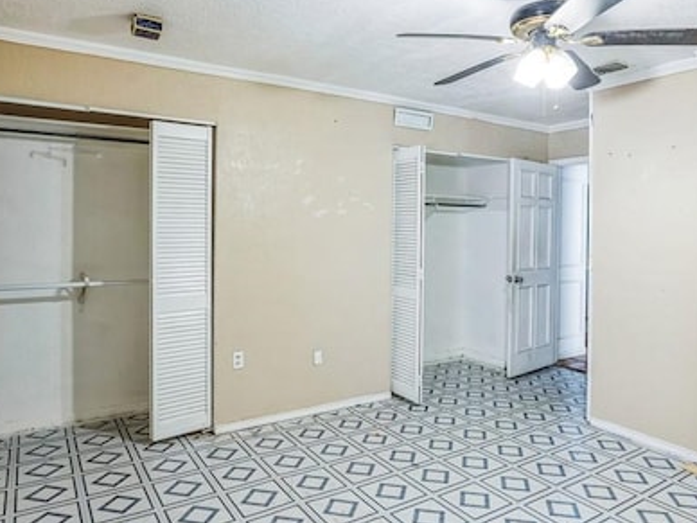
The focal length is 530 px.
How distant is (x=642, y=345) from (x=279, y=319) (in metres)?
2.58

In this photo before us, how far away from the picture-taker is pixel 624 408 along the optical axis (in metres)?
3.72

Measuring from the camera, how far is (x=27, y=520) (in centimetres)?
275

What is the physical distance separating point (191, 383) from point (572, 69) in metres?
3.03

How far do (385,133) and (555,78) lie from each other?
7.27 feet

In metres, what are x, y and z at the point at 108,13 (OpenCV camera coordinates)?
(-1.24, -1.29, 2.74)

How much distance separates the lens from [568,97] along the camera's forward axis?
4.27m

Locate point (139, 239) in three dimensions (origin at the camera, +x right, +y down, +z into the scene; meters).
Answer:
(-1.62, -0.18, 4.21)

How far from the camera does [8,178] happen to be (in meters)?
3.73

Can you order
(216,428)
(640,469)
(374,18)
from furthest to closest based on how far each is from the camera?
(216,428) > (640,469) > (374,18)

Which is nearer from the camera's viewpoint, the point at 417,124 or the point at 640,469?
the point at 640,469

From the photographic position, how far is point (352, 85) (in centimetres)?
399

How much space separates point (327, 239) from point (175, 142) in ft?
4.35

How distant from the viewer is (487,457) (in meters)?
3.38

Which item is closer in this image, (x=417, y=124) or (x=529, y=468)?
(x=529, y=468)

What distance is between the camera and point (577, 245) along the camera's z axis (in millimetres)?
5846

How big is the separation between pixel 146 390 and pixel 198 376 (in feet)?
2.87

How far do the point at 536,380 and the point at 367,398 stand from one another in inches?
69.2

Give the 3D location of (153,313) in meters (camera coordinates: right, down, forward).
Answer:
(-1.26, 0.33, 3.55)

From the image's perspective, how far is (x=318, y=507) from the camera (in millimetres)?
2836

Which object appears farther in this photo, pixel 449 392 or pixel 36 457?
pixel 449 392

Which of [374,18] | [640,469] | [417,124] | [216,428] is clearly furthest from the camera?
[417,124]

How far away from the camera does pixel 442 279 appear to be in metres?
5.77
